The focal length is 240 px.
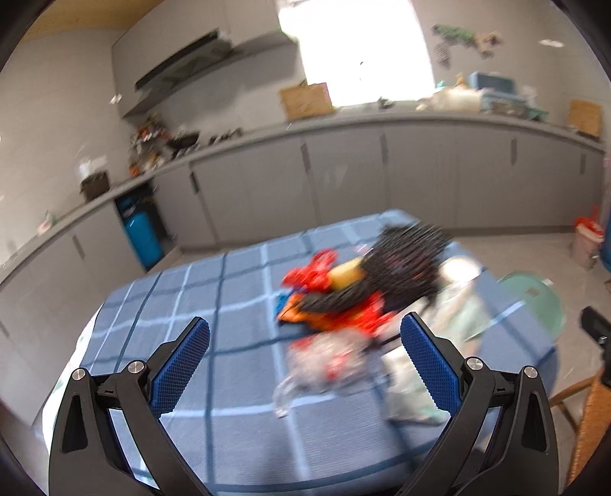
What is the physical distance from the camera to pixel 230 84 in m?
1.575

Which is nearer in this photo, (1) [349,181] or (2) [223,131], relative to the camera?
(1) [349,181]

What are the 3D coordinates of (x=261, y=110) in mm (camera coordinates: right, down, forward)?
(-335, -1143, 1664)

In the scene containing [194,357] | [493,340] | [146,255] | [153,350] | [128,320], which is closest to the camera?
[194,357]

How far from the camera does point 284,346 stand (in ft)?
1.029

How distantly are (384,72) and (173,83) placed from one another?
1.842 metres

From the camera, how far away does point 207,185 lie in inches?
59.01

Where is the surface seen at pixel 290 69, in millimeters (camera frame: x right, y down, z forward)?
(-93, -1407, 1433)

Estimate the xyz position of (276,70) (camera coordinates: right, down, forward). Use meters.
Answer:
(-0.203, -1.417, 1.456)

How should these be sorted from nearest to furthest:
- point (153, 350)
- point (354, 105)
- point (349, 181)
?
point (153, 350), point (349, 181), point (354, 105)

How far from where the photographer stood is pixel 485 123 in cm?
84.9

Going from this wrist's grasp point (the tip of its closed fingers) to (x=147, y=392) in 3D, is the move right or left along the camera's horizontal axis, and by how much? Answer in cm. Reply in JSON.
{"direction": "left", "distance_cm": 5.2}

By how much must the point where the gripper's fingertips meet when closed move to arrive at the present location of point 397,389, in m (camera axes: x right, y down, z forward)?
(0.084, 0.088, 0.038)

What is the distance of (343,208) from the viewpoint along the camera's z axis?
4.486 ft

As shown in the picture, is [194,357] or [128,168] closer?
[194,357]

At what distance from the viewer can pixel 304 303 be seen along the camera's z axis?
0.301 metres

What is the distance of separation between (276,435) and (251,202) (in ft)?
4.691

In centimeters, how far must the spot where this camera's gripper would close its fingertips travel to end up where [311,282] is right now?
22.8

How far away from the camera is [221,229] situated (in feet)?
5.493

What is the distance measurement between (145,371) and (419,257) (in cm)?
29.0

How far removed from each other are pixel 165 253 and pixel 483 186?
8.077 ft

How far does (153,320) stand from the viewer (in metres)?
0.408

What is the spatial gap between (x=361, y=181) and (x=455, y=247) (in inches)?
35.80

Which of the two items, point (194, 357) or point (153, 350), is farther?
point (153, 350)

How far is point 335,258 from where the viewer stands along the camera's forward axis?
48.5cm

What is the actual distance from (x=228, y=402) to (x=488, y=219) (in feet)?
5.217

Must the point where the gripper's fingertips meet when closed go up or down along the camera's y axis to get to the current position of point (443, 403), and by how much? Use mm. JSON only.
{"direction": "down", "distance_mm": 20}
